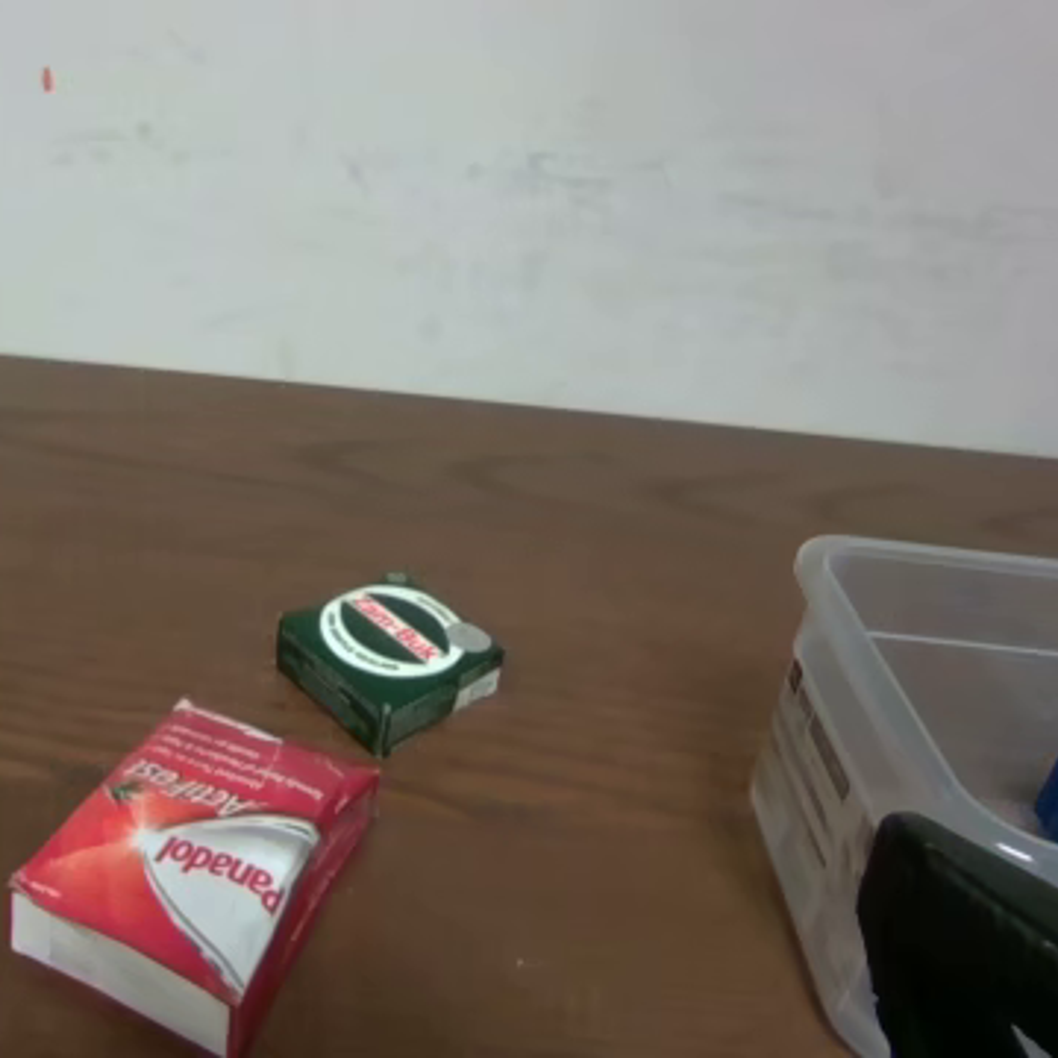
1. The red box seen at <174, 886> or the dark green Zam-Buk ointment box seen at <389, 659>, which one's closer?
the red box
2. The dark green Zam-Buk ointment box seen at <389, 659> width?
61 mm
